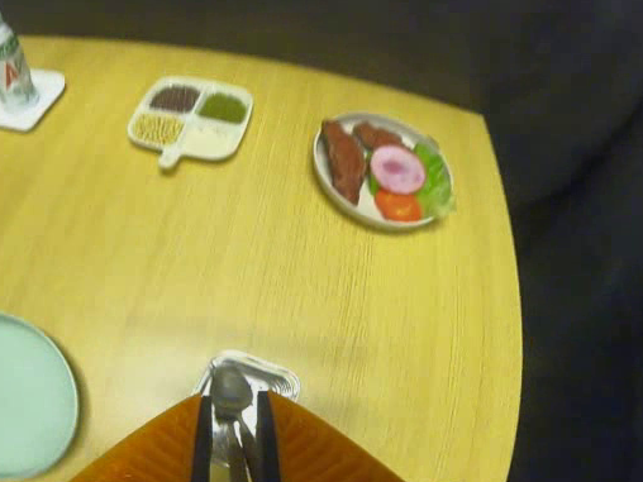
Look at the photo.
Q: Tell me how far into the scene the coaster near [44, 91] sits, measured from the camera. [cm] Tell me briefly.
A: The coaster near [44, 91] has a depth from the camera of 48.9 centimeters.
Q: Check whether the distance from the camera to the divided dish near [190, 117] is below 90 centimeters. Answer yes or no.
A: yes
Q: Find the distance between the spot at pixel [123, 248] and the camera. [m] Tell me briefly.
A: In camera coordinates, the spot at pixel [123, 248] has a depth of 0.414 meters.
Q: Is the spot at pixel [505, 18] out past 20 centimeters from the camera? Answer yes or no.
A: yes
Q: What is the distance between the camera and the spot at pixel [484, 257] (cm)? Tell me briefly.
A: The z-distance from the camera to the spot at pixel [484, 257] is 52.0 centimeters.
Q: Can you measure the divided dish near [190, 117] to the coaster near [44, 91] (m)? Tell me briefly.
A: The distance from the divided dish near [190, 117] to the coaster near [44, 91] is 0.249 meters.
